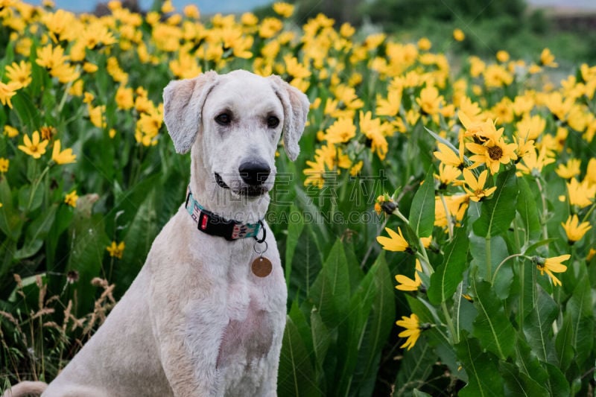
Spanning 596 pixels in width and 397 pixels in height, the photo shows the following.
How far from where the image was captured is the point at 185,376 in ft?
7.89

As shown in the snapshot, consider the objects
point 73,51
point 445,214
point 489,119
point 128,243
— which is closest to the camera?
point 489,119

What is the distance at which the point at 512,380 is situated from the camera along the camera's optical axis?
8.21 ft

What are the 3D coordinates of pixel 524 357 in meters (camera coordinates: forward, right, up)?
(2.61, 0.83, -0.58)

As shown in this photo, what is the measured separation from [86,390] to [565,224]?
2.34 metres

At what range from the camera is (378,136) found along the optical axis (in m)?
3.78

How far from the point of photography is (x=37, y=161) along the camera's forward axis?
3.87 m

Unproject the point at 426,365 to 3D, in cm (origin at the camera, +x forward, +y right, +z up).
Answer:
(322, 58, -75)

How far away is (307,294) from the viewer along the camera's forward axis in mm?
3516

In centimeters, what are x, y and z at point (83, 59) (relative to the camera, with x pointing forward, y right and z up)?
(473, -142, 92)

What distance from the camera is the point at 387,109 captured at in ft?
14.5

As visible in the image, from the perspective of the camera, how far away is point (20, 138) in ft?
14.0

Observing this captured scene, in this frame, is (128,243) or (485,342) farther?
(128,243)

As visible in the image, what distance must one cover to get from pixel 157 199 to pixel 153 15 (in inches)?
106

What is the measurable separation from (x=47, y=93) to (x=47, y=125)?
293 millimetres

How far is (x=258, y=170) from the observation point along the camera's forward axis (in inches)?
91.8

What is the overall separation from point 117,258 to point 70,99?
1.66m

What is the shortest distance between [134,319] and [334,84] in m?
4.56

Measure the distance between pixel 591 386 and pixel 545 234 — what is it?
68 centimetres

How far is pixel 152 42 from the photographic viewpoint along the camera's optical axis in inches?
304

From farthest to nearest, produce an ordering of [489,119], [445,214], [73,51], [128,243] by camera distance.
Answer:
[73,51] → [128,243] → [445,214] → [489,119]

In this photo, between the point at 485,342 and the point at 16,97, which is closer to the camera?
the point at 485,342
